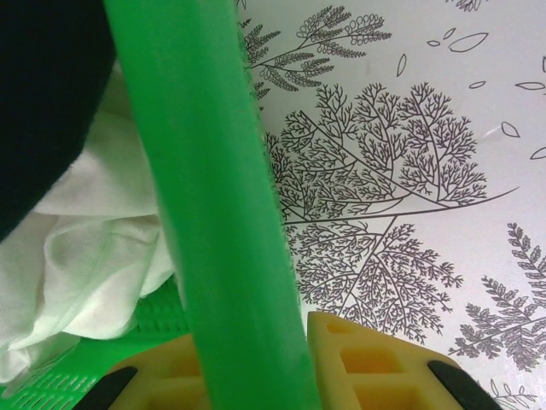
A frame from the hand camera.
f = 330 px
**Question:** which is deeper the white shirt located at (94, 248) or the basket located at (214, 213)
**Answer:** I think the white shirt.

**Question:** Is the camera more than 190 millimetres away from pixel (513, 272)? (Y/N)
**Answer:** N

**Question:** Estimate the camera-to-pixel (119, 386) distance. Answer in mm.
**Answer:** Estimated at 58 millimetres.

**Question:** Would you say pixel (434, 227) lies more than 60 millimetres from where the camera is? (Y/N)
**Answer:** Y

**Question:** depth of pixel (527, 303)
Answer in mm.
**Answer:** It's 115 millimetres away.

